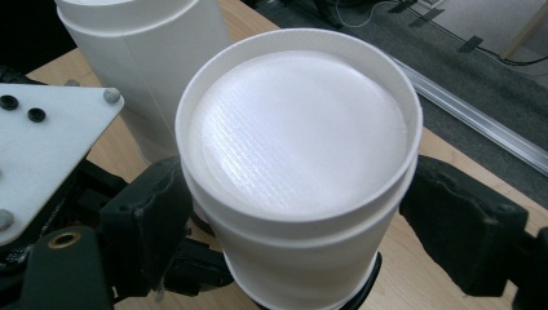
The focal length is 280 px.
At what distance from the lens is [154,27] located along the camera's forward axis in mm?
105

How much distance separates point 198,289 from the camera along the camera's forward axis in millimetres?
162

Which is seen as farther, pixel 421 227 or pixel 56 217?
pixel 56 217

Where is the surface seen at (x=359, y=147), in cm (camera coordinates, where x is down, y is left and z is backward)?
(-0.2, -2.4, -7.9)

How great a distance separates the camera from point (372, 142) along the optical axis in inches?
2.80

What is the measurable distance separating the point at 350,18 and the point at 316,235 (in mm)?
1630

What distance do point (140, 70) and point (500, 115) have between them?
1.414m

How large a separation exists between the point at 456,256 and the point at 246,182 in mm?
57

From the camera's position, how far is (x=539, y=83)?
1191mm

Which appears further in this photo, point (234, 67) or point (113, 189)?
point (113, 189)

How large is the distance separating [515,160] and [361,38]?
0.840m

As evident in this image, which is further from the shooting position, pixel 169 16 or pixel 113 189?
pixel 113 189

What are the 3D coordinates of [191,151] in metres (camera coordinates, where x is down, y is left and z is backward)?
(-0.001, 0.021, -0.073)

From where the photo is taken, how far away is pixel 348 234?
6.3 cm

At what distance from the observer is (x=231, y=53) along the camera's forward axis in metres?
0.076

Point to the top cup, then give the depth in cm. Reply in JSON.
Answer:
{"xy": [300, 155], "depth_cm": 7.9}

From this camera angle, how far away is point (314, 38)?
0.092 m

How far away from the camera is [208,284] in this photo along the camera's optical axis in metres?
0.159
